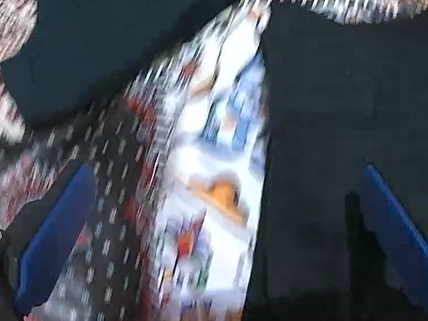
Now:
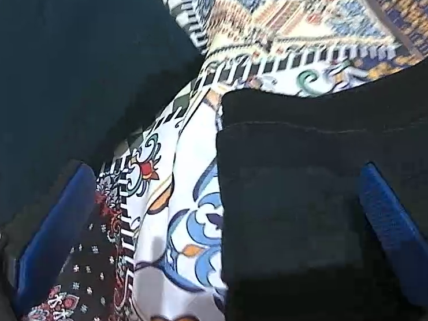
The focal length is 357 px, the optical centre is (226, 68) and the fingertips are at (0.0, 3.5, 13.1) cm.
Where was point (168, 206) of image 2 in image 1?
[208, 96]
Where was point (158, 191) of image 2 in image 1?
[200, 83]
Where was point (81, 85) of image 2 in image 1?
[128, 6]
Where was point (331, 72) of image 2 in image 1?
[347, 15]
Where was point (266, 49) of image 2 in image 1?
out of view
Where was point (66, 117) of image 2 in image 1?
[111, 30]
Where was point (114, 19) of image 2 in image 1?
out of view
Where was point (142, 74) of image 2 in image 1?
[187, 0]
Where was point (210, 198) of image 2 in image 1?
[247, 86]
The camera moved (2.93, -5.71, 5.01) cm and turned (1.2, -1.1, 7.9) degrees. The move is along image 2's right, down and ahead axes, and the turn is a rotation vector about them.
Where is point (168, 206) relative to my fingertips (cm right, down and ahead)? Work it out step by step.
Match in image 1: (208, 96)
Lens distortion: too large to triangulate
Depth by eye ≈ 19.3 cm
Right of the camera ≈ -3.4 cm
Down from the camera ≈ 8.0 cm
From the fingertips = (right, down, depth) - fingertips = (-3.4, 8.0, 19.3) - (0.0, 3.5, 13.1) = (-3.4, 4.5, 6.2) cm
Between the fingers? no
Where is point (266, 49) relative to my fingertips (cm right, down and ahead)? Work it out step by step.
Match in image 1: out of view, so can't triangulate
Depth by eye ≈ 24.2 cm
Right of the camera = (x - centre x) × depth / focal length = (266 - 226) × 24.2 / 357 = 2.7 cm
Down from the camera = (y - centre y) × depth / focal length = (49 - 68) × 24.2 / 357 = -1.3 cm
From the fingertips = (right, down, depth) - fingertips = (2.7, -1.3, 24.2) - (0.0, 3.5, 13.1) = (2.7, -4.8, 11.1) cm
Between the fingers? no
